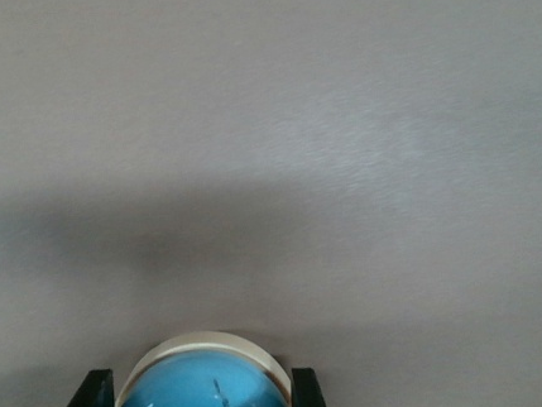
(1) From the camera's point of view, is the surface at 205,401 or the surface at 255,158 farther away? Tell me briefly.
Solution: That would be the surface at 255,158.
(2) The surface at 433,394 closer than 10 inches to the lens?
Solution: Yes
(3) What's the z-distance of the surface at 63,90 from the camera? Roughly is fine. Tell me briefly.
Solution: The surface at 63,90 sits about 6 inches away.
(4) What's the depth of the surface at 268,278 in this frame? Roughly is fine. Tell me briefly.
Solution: Around 7 inches.
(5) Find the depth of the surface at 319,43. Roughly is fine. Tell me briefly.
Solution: It's about 7 inches away.
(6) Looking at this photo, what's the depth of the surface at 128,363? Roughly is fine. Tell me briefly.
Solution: It's 7 inches away.
